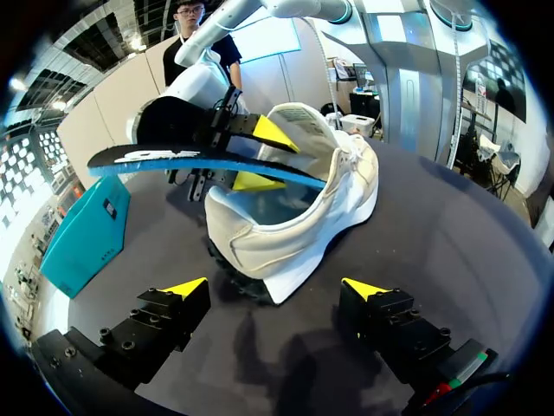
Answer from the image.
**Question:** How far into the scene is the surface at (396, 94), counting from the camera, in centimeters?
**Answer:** 46 centimeters

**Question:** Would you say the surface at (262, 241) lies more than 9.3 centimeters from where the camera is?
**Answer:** yep

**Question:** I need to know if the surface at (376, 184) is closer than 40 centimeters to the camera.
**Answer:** yep

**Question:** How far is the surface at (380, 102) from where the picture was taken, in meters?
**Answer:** 0.59 meters

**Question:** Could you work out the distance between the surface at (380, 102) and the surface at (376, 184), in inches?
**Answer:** 26 inches

